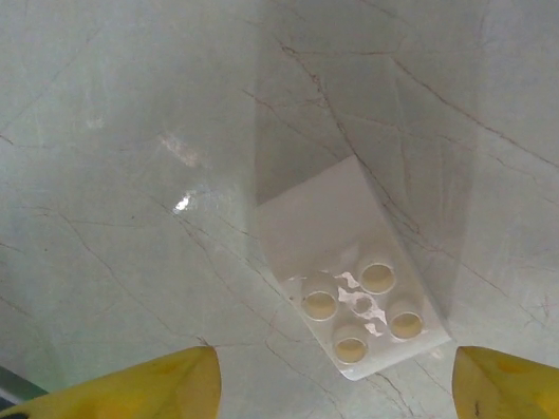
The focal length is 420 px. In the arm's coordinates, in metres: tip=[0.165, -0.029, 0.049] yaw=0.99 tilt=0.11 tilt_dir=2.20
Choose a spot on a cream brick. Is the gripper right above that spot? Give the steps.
Cream brick: pixel (349, 274)
Spot straight below the gripper: (332, 324)
Gap right in the picture ≈ 0.004 m
Gap up in the picture ≈ 0.014 m
Picture right, in the arm's axes = (cos(yaw), sin(yaw)) = (cos(0.99), sin(0.99)) = (0.549, 0.836)
Picture up, in the arm's axes = (-sin(yaw), cos(yaw)) = (-0.836, 0.549)
Move = gap right · picture right + gap up · picture up = 0.004 · (0.549, 0.836) + 0.014 · (-0.836, 0.549) = (-0.010, 0.011) m
Goal = tip + move = (0.165, -0.029) + (-0.010, 0.011) = (0.155, -0.018) m
Distance to move = √((-0.010)² + 0.011²) = 0.015 m
Lined up (within 0.02 m)? 0.015 < 0.02, so yes
